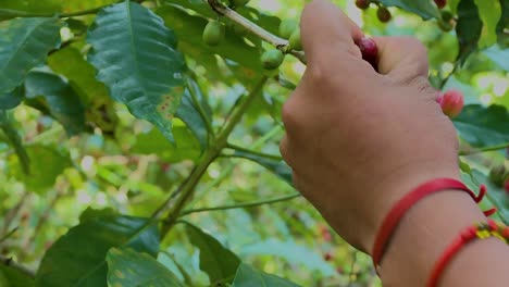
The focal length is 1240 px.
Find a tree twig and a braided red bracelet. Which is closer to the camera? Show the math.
Tree twig: pixel (207, 161), depth ≈ 83.9 cm
Braided red bracelet: pixel (411, 202), depth ≈ 57.6 cm
Compare the depths: 57.6 < 83.9
Closer: braided red bracelet
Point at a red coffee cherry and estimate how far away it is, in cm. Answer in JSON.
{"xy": [369, 50], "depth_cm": 63.9}
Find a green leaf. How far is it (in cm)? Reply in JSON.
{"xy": [201, 49], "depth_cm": 77.7}
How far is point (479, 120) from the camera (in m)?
0.906
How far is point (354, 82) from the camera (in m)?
0.596
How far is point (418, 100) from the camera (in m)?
0.599
